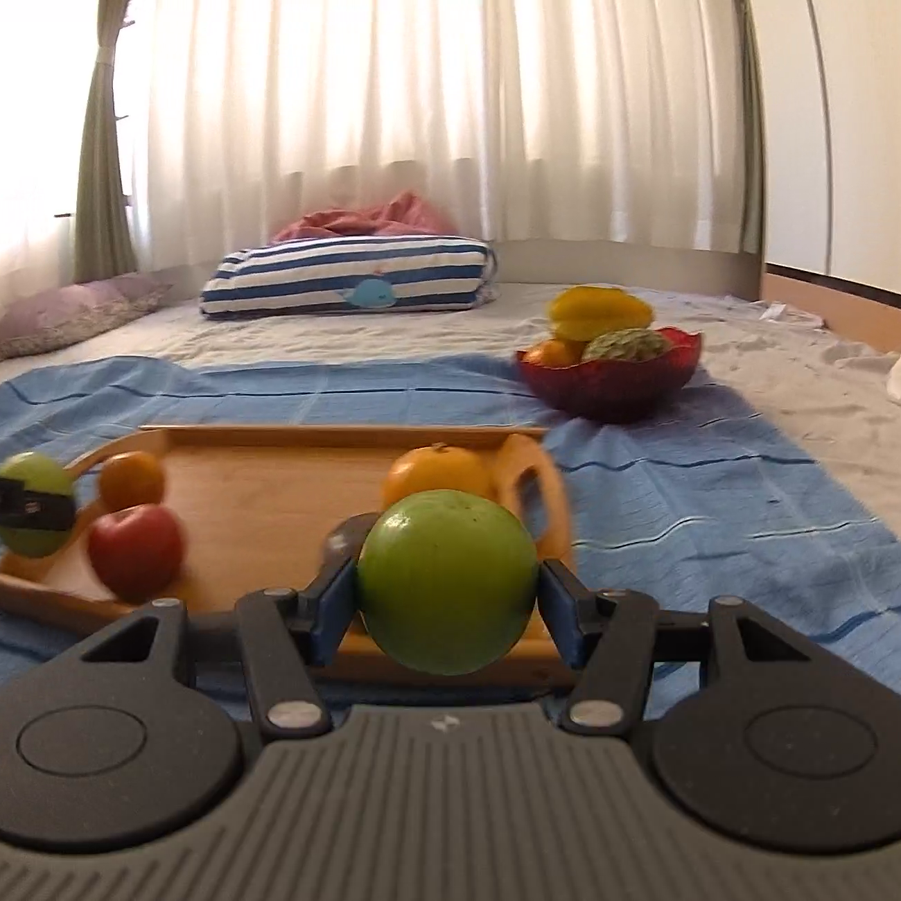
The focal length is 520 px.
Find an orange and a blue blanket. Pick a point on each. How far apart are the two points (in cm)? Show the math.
Orange: at (432, 467), depth: about 28.5 cm
Blue blanket: at (698, 502), depth: about 33.5 cm
Offset across the image: about 18.8 cm
Depth offset = 33.5 - 28.5 = 5.0 cm
Straight-line distance = sqrt(offset across the image^2 + depth offset^2) = sqrt(18.8^2 + 5.0^2) = 19.5 cm
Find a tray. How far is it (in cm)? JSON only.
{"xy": [259, 498], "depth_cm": 35.9}
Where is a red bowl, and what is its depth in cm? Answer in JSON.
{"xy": [617, 392], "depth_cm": 49.4}
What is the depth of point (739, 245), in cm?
150.1
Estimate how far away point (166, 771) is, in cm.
4.2
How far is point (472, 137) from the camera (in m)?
1.459
